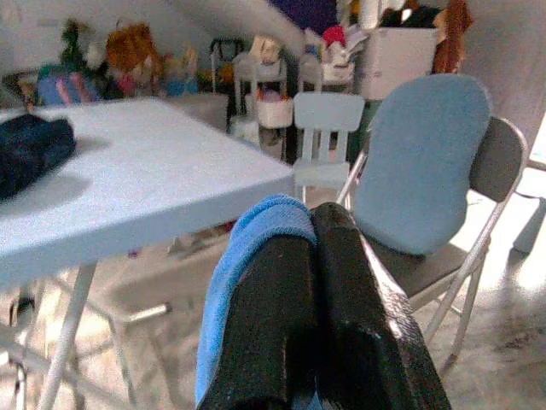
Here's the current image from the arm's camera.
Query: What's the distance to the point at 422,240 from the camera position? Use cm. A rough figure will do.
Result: 84 cm
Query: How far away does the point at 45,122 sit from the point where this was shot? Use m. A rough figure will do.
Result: 0.53 m
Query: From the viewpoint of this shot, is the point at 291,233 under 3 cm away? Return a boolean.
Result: false
